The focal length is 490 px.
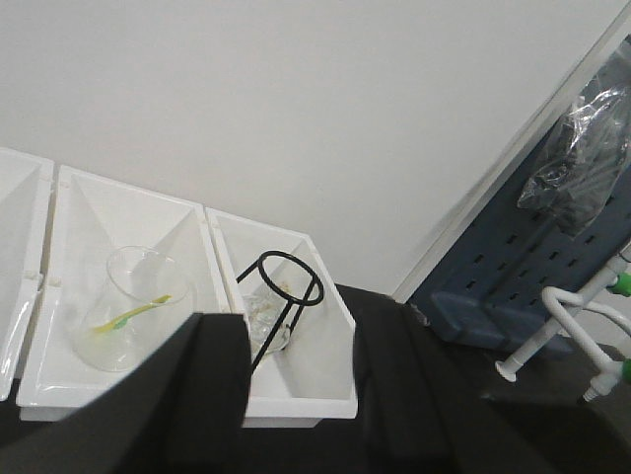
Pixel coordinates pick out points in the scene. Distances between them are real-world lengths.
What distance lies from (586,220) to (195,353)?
840mm

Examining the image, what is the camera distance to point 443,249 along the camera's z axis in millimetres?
852

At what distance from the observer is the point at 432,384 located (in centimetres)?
8.6

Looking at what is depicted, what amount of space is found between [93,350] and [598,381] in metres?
0.633

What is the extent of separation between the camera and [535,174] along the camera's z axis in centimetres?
72.1

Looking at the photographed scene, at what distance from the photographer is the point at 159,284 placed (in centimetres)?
50.1

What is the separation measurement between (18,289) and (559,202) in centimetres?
69.8

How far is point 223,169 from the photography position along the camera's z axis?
2.056ft

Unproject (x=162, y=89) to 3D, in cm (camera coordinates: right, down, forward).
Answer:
(-15.7, -14.2, 54.2)

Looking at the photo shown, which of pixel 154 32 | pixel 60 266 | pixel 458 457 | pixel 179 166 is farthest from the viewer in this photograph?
pixel 179 166

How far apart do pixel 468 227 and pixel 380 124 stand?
0.919ft

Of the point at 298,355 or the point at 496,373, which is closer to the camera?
the point at 298,355

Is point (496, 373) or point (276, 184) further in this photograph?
point (496, 373)

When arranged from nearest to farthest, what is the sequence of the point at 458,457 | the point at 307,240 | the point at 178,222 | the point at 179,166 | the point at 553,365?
the point at 458,457
the point at 178,222
the point at 179,166
the point at 307,240
the point at 553,365

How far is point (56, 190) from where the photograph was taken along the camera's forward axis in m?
0.477

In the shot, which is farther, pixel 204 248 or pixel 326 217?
pixel 326 217

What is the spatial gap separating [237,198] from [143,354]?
251mm

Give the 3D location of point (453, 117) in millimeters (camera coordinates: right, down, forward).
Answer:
(212, -143, 698)

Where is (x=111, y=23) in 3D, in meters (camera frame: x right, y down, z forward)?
(-0.191, -0.193, 0.487)

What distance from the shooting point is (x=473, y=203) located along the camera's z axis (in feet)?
2.655

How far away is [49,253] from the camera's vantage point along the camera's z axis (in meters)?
0.395

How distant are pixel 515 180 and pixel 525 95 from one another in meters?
0.137

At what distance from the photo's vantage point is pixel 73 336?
45.8cm
